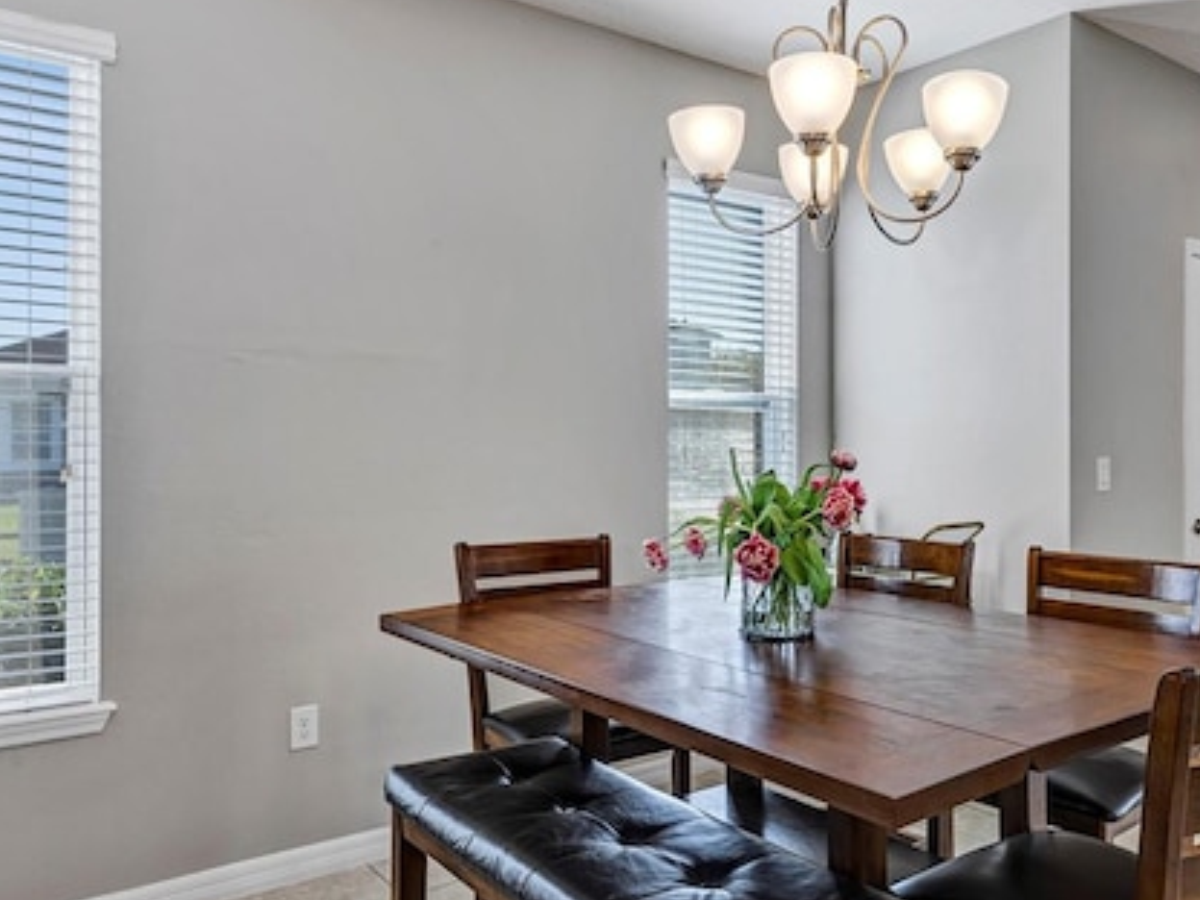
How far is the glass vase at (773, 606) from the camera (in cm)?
209.4
